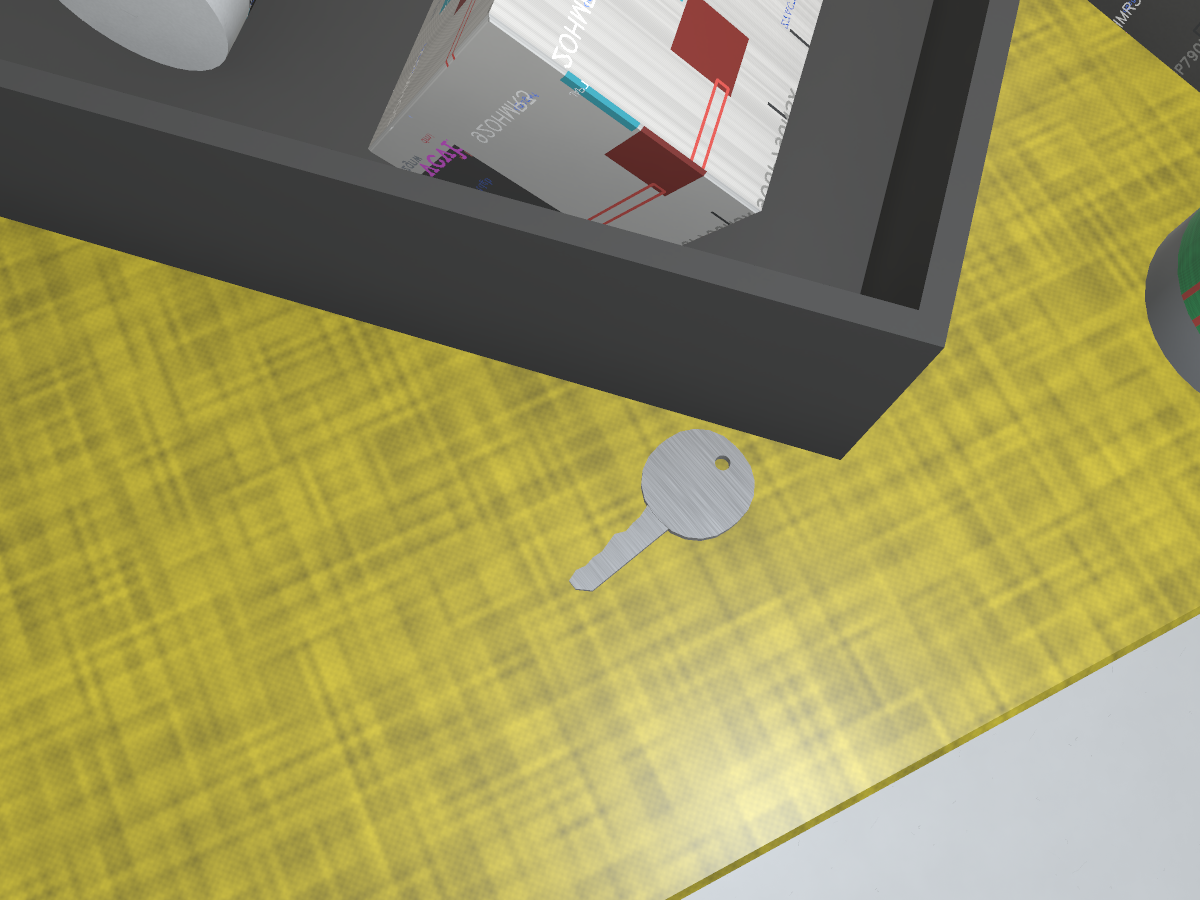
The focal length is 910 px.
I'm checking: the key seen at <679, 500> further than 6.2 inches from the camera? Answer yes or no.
Yes
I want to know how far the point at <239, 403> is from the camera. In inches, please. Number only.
9.5
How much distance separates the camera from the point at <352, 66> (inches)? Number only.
10.6
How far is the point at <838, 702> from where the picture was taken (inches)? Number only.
8.7
